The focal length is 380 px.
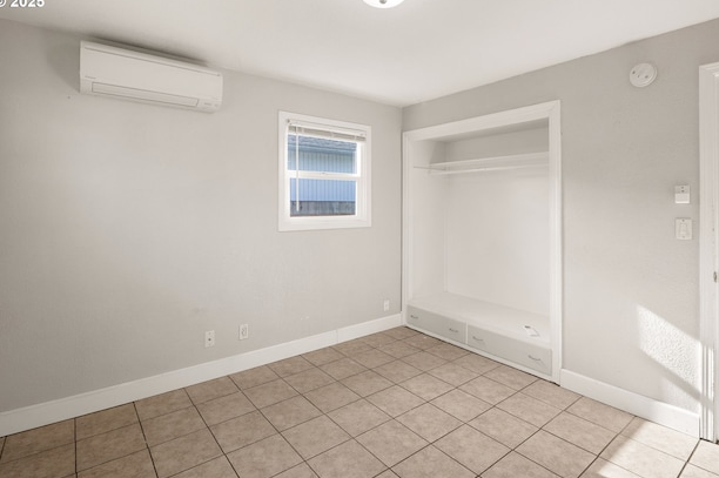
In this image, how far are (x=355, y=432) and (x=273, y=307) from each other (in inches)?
57.0

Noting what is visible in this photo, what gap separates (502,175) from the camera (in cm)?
403

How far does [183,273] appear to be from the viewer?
2.99m

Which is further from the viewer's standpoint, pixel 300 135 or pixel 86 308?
pixel 300 135

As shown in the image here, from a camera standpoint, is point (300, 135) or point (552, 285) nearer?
point (552, 285)

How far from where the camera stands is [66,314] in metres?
2.56

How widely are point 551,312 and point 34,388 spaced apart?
3.63 metres

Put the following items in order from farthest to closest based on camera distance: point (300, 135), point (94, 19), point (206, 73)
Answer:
point (300, 135) > point (206, 73) > point (94, 19)

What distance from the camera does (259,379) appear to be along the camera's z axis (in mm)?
3134

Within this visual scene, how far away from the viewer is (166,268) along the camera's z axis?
9.55 ft

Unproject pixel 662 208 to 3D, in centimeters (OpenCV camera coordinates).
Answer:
(194, -19, 243)

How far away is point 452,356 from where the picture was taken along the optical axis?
11.7ft

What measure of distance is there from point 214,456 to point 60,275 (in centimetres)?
154

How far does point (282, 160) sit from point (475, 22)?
1.90 meters

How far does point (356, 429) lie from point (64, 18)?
3060 mm

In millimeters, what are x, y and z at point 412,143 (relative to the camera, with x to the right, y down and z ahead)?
(603, -1067, 4318)

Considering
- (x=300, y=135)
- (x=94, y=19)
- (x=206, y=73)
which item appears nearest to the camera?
(x=94, y=19)

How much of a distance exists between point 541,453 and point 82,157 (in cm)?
338

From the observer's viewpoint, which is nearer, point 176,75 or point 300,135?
point 176,75

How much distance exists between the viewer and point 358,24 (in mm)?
2357

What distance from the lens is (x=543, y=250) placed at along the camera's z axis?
3.71 metres

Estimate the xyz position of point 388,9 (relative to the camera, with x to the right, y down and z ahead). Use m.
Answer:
(0.16, -1.29, 2.18)

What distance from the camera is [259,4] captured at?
7.04 ft
